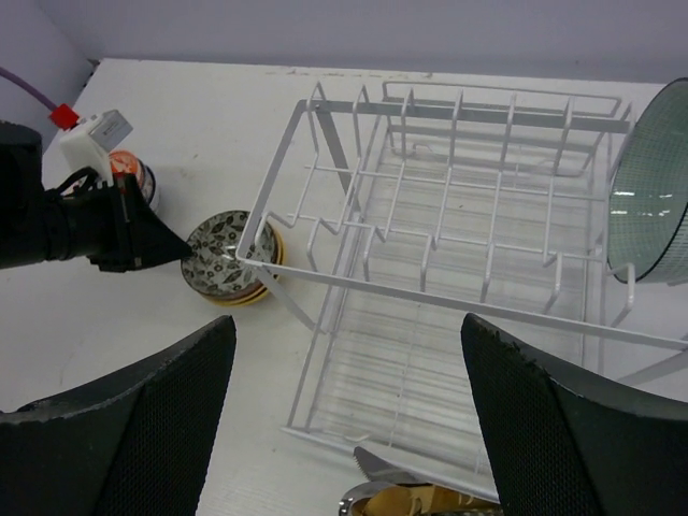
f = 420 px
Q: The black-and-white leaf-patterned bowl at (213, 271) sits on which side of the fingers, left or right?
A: The black-and-white leaf-patterned bowl at (213, 271)? left.
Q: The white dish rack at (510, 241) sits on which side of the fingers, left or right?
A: The white dish rack at (510, 241)? right.
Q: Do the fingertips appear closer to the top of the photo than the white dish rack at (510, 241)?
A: No.
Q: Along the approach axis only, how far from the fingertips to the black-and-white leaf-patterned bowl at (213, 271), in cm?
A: Something like 23.2 centimetres.
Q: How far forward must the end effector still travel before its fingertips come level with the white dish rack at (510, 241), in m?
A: Close to 0.281 metres.
